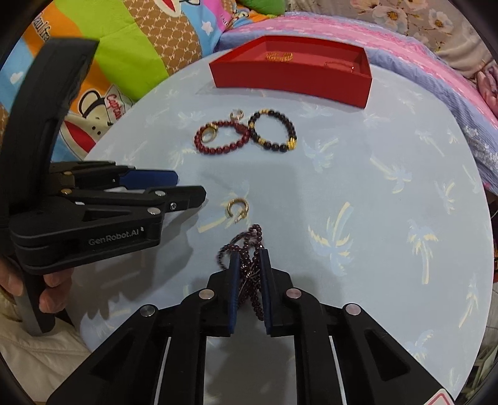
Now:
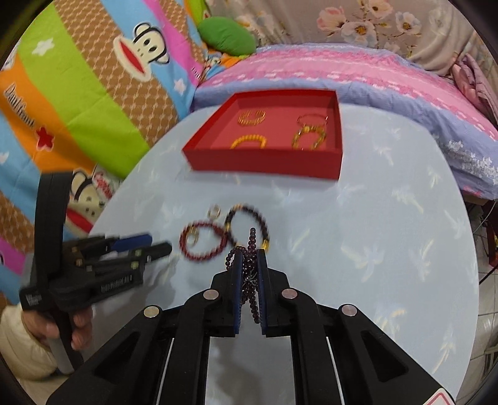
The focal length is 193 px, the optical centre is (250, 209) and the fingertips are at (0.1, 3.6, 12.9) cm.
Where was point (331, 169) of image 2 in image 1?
[358, 95]
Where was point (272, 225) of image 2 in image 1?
[299, 128]
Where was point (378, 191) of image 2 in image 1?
[402, 127]
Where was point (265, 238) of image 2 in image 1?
[292, 136]
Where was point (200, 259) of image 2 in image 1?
[216, 152]
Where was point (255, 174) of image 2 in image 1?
[281, 92]
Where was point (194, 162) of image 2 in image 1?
[218, 78]
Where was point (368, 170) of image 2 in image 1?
[392, 110]
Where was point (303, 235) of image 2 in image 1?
[331, 142]
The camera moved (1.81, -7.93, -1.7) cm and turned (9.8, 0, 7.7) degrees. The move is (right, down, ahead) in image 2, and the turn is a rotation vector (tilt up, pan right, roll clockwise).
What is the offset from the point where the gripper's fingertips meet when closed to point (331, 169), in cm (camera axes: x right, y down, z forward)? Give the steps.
Match in image 1: (358, 95)
Lens distortion: too large to triangulate
Estimated depth ~ 22.5 cm
Right of the camera ~ 10.2 cm
Down from the camera ~ -5.1 cm
Offset = (right, down, depth) - fingertips = (10.2, -5.1, 22.5) - (0.1, 3.6, 12.9) = (10.1, -8.7, 9.6) cm
Between the fingers? no
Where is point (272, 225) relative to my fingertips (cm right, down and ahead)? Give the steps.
Match in image 1: (299, 128)
Lens distortion: too large to triangulate
Estimated depth ~ 22.3 cm
Right of the camera = (x - centre x) * depth / focal length = (272 - 250) * 22.3 / 193 = 2.5 cm
Down from the camera = (y - centre y) * depth / focal length = (225 - 209) * 22.3 / 193 = 1.8 cm
Offset = (right, down, depth) - fingertips = (2.5, 1.8, 22.3) - (0.1, 3.6, 12.9) = (2.4, -1.8, 9.4) cm
Between the fingers? no
